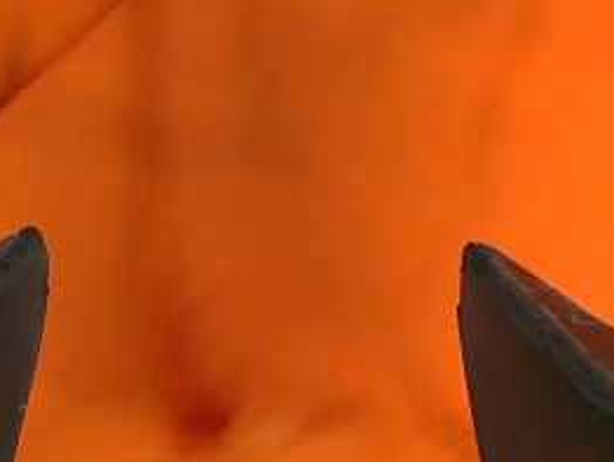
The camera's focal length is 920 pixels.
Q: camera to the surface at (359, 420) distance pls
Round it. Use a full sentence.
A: The camera is separated from the surface at (359, 420) by 30 cm.
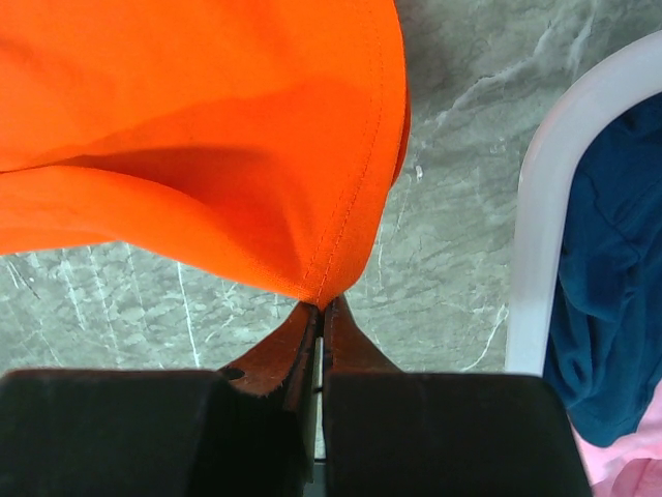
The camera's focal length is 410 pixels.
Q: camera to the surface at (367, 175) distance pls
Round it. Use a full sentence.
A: The camera is separated from the surface at (367, 175) by 16 cm.
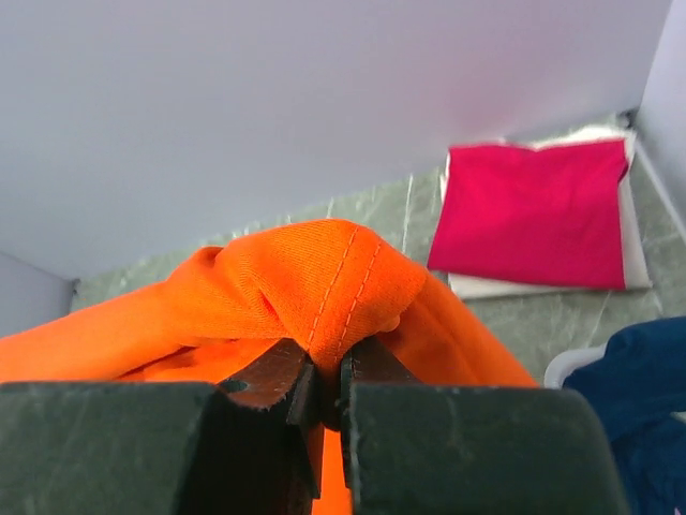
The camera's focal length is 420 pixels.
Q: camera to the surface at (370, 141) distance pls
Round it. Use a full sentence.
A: The camera is separated from the surface at (370, 141) by 66 cm.
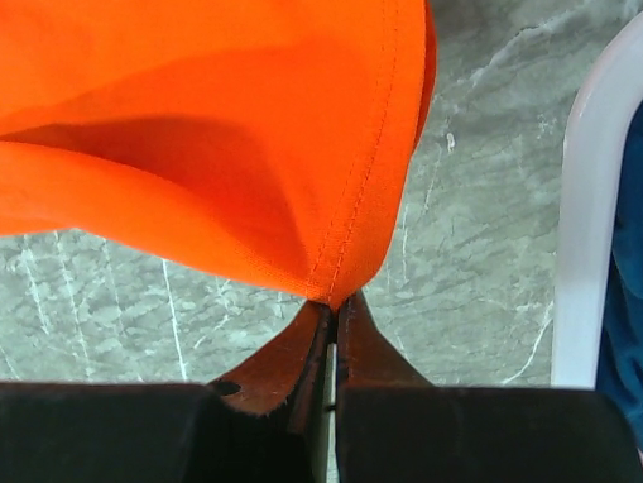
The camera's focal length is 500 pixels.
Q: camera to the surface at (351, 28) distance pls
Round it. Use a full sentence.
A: The camera is separated from the surface at (351, 28) by 19 cm.
